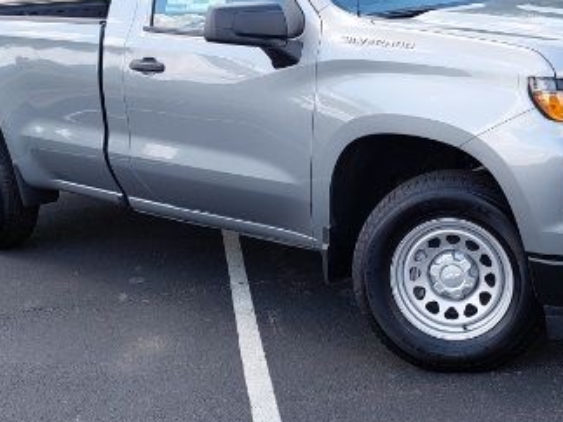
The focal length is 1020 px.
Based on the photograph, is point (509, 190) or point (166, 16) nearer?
point (509, 190)

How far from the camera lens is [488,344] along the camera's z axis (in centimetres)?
403

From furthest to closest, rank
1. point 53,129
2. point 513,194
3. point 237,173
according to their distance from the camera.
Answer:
point 53,129 > point 237,173 > point 513,194

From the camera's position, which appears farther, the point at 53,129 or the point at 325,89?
the point at 53,129

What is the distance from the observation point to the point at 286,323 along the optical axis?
16.0 ft

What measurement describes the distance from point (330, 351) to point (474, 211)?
104cm

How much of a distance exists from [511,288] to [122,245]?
3078 millimetres

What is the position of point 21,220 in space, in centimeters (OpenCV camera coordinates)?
(-155, 5, 622)

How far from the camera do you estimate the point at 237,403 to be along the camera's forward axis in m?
4.11

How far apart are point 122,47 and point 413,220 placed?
6.16ft

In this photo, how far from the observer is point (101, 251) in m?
6.27

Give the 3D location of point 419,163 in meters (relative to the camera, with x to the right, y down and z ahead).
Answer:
(0.60, -0.21, 4.37)

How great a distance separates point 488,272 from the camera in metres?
4.03

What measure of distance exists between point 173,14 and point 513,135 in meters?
2.02

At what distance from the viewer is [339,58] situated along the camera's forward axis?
13.7ft

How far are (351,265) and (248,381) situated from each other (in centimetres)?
68

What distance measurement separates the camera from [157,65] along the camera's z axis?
4.87 m

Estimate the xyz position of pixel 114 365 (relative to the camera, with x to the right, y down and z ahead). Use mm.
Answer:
(-729, 672, 4582)

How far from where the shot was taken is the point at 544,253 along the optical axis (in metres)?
3.66

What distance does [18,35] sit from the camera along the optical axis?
227 inches

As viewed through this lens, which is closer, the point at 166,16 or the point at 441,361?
the point at 441,361

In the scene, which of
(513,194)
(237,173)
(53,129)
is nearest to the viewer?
(513,194)

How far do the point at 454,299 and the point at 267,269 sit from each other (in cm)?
176
